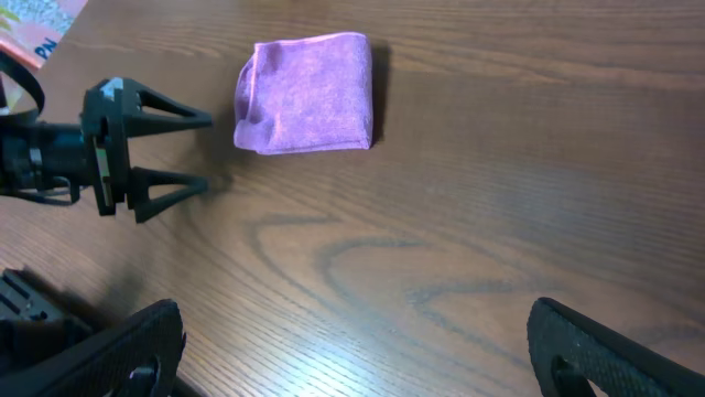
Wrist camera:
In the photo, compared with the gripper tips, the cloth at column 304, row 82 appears higher.
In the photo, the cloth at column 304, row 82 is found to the left of the gripper.
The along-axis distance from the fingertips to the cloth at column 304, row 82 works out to 0.325 metres.
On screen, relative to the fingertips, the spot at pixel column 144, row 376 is lower.
